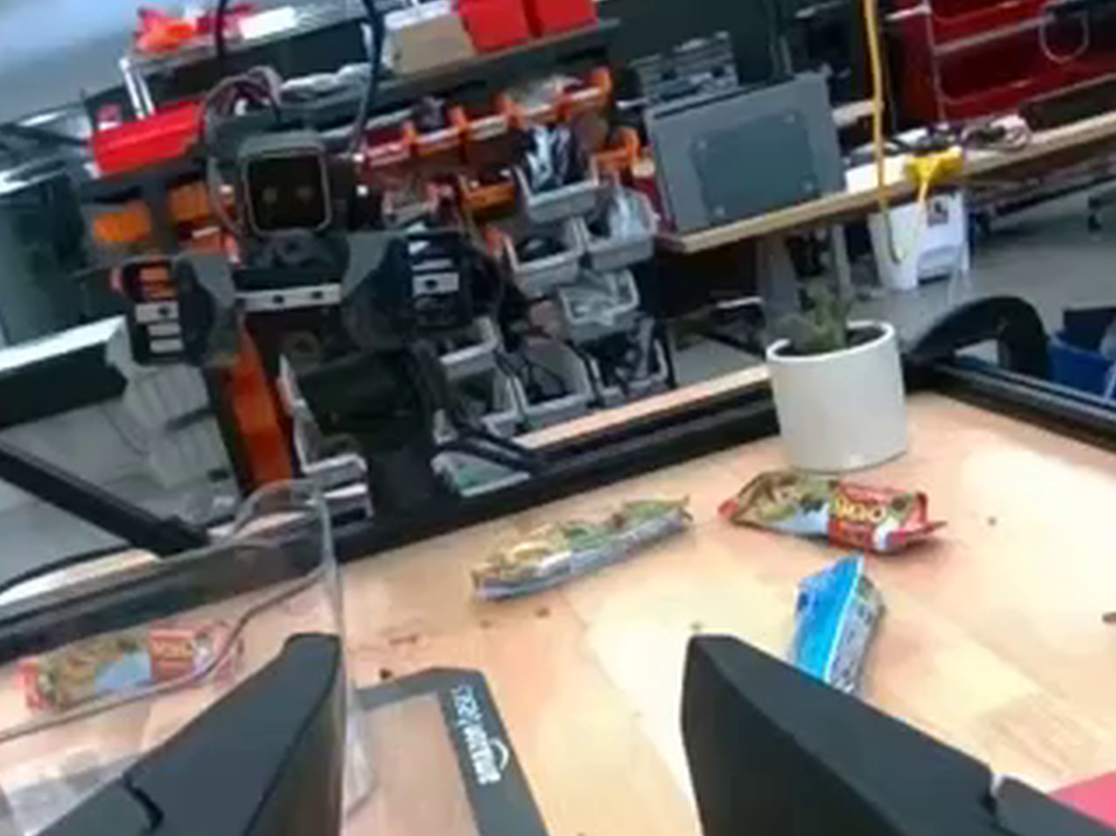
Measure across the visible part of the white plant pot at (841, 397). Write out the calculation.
Actual size ~ 7.2 cm
Opposite edges: (778, 411), (902, 387)
Apparent size = sqrt((902 - 778)**2 + (411 - 387)**2) = 126 px
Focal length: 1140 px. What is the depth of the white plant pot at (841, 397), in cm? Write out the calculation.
Distance = focal length * actual size / apparent size = 1140 * 7.2 / 126 = 65.1 cm
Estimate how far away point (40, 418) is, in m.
4.361
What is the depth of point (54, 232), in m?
4.985
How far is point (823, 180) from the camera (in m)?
2.317
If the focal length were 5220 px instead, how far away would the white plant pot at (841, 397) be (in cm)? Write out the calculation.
Distance = focal length * actual size / apparent size = 5220 * 7.2 / 126 = 298.3 cm
